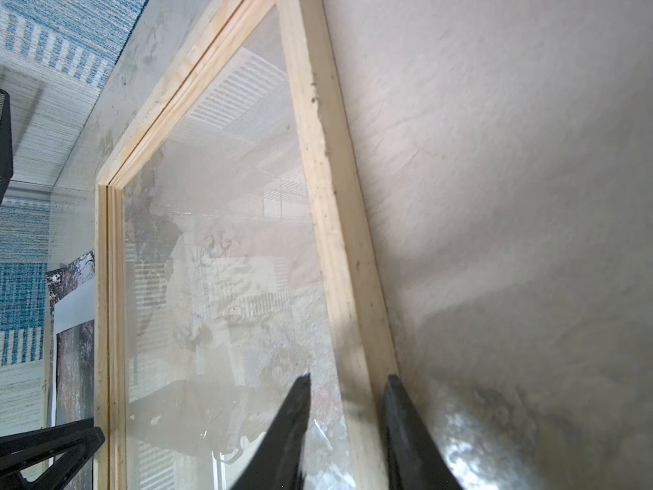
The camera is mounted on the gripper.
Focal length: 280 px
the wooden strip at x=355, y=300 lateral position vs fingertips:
Right: 4mm.
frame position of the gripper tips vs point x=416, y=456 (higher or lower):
Higher.
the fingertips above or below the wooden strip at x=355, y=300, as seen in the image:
Below.
